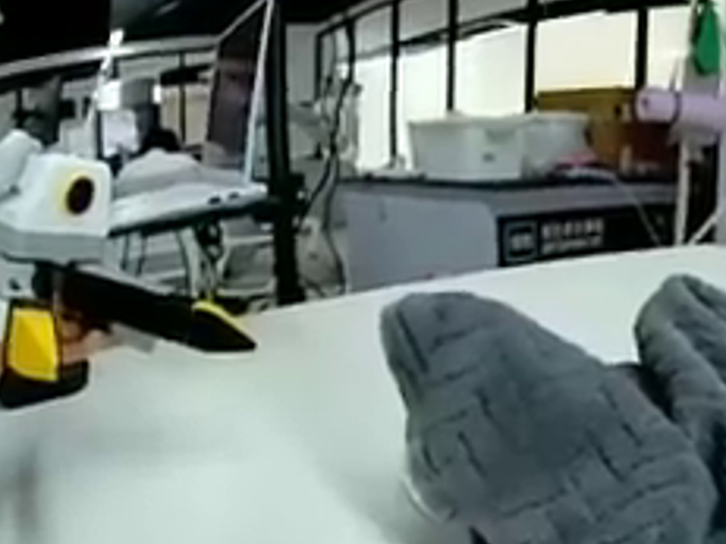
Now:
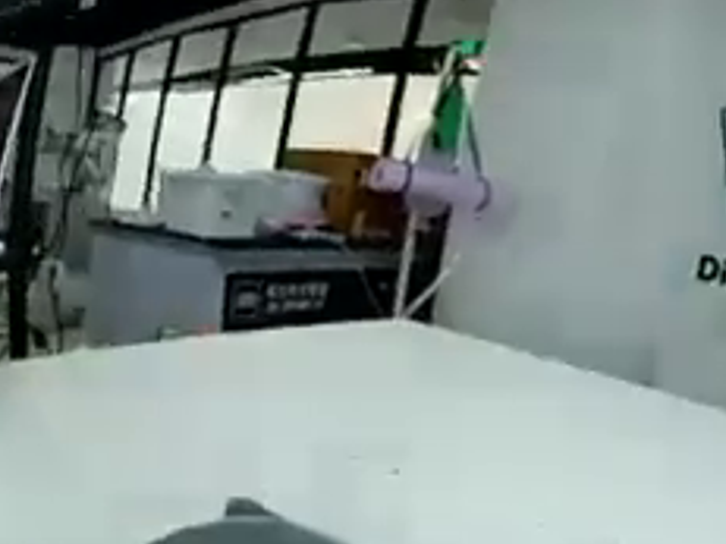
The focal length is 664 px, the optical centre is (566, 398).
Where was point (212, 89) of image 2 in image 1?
[443, 47]
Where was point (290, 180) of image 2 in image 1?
[550, 120]
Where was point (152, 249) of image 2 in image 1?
[412, 201]
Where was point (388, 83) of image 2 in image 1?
[629, 20]
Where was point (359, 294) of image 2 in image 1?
[638, 229]
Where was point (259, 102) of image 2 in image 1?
[495, 54]
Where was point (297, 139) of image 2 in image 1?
[544, 84]
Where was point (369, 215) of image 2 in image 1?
[636, 149]
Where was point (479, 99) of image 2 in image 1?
out of view
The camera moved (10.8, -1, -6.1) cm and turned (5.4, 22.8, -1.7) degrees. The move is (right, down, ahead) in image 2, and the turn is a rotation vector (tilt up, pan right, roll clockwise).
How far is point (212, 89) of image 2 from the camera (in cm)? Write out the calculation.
Same point in image 1: (443, 47)
Lens distortion: too large to triangulate
Depth ~ 446.6 cm
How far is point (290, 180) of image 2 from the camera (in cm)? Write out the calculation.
Same point in image 1: (550, 120)
Lens distortion: too large to triangulate
Depth ~ 242.0 cm
